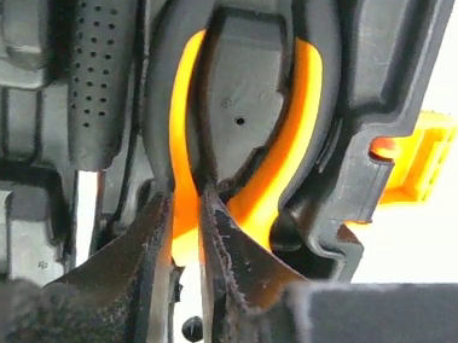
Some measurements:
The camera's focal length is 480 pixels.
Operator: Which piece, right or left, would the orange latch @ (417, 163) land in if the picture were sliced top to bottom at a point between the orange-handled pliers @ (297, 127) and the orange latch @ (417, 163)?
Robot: right
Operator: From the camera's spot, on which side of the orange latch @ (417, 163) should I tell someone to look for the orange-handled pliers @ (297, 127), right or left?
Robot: left
